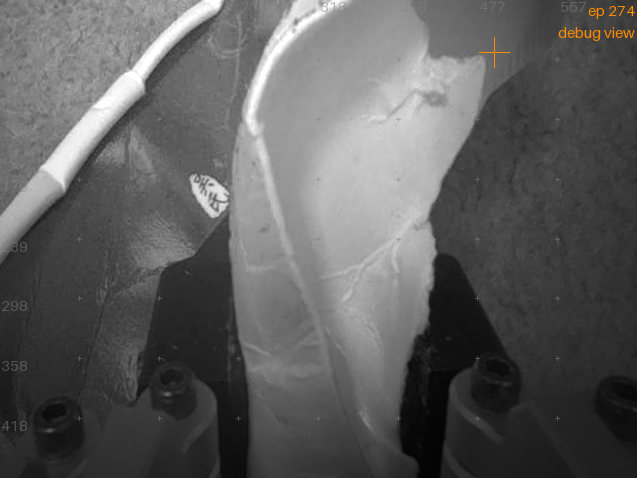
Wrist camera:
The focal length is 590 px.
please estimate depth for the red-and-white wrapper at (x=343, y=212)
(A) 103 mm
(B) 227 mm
(A)
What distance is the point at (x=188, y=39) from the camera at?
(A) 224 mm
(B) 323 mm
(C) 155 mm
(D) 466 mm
(C)
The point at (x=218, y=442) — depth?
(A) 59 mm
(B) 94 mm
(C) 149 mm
(B)
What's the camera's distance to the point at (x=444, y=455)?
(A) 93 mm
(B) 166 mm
(A)
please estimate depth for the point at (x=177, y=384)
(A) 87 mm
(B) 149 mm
(A)
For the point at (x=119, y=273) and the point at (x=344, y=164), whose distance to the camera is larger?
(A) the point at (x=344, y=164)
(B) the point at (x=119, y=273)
(B)
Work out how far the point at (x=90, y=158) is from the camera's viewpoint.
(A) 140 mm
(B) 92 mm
(A)
